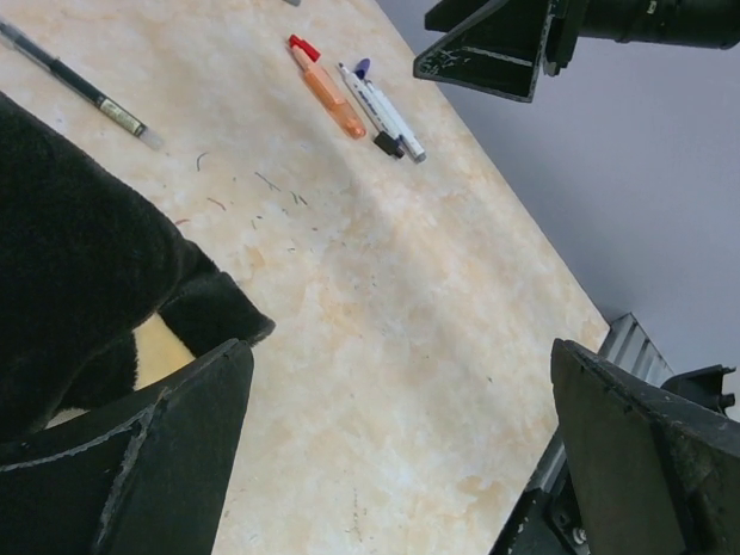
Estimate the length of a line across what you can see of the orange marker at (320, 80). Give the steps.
True size ≈ 12.3 cm
Edge pixels: (291, 36), (357, 137)
Size in the image = √((357 - 291)² + (137 - 36)²) = 121 px
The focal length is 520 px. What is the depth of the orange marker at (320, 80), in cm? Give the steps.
Depth = focal length × true size / size in the image = 520 × 12.3 / 121 = 52.9 cm
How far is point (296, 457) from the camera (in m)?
0.32
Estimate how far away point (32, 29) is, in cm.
34.1
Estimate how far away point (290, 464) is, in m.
0.31
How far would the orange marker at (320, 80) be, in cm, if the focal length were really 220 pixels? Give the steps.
Depth = focal length × true size / size in the image = 220 × 12.3 / 121 = 22.4 cm
